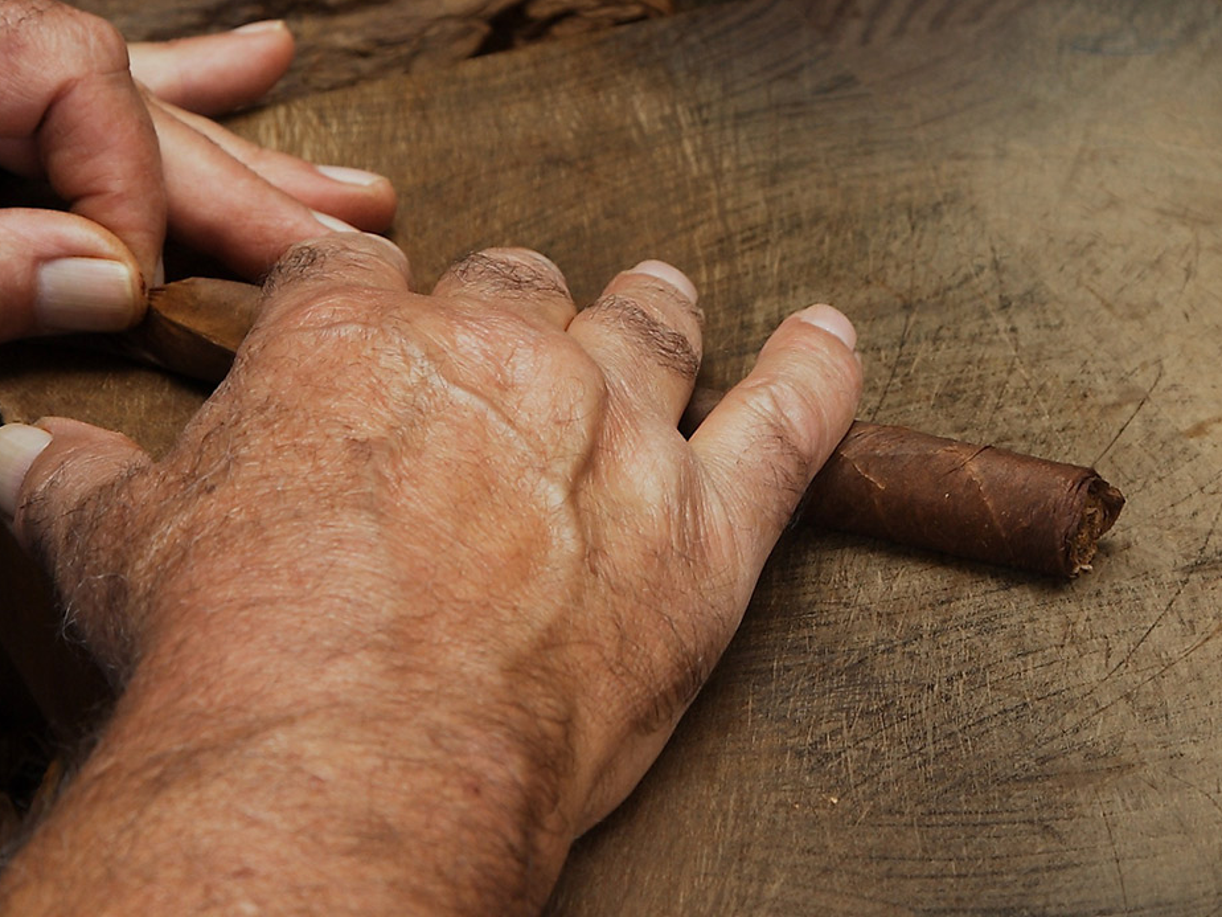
- camera distance: the surface at (314, 728) less than the surface at (1190, 277)? Answer yes or no.
- yes
- Estimate how far from the lens the cigar at pixel (835, 500) is. (in inches) No need to be exact. Answer in a sentence.
- The camera is separated from the cigar at pixel (835, 500) by 13 in.
- Depth reading at the surface at (762, 61), in inches? No need to be exact. Answer in a sentence.
- From the viewpoint of this photo, the surface at (762, 61) is 18 in away.
- distance camera the surface at (267, 359)
(in inches) No need to be exact. Answer in a sentence.
- The camera depth at the surface at (267, 359) is 13 in.
- Please compute the straight-line distance between the surface at (762, 61) and the surface at (314, 728). (in inches) No need to be exact. Answer in a sentence.
- In the real scene, the surface at (762, 61) and the surface at (314, 728) are separated by 9 in, point to point.
